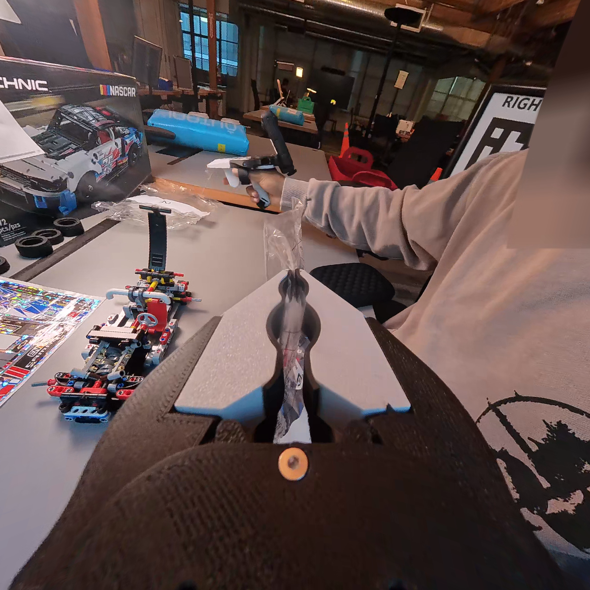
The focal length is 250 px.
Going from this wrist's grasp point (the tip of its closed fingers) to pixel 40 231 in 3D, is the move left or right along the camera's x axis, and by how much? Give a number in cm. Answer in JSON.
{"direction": "left", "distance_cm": 48.5}

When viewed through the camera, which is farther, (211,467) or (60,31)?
(60,31)

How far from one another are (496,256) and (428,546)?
35.7cm

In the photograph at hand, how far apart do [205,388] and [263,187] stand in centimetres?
57.0

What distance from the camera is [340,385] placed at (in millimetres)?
70

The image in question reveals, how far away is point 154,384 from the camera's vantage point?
0.07 metres

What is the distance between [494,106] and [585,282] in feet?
1.99

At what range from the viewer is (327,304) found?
0.10 metres

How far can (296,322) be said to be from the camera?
0.14 metres

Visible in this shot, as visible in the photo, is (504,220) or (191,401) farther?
(504,220)

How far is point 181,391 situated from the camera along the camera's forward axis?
0.07 meters

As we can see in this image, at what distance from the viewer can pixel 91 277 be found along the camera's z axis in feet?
1.38

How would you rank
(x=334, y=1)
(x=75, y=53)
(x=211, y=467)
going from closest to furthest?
1. (x=211, y=467)
2. (x=75, y=53)
3. (x=334, y=1)

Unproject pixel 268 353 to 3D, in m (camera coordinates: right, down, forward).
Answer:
(-0.009, 0.019, 0.080)

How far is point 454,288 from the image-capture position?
33.8cm

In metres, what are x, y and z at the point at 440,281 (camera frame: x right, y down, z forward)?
(0.222, -0.020, 0.379)

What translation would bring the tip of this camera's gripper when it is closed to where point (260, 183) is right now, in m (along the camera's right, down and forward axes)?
(-0.078, -0.239, 0.412)

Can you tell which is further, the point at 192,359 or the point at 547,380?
the point at 547,380

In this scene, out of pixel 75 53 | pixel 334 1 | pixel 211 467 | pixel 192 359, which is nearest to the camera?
pixel 211 467

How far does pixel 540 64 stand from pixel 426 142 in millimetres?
6701

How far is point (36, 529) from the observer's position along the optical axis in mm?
195

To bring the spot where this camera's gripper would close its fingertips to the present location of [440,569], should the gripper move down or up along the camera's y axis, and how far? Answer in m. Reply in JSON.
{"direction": "down", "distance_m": 0.057}

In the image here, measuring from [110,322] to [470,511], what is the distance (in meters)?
0.41

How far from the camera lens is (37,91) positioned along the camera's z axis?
41.7cm

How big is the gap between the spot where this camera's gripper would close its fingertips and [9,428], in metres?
0.33

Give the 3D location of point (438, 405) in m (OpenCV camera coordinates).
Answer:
(0.038, 0.029, 0.066)
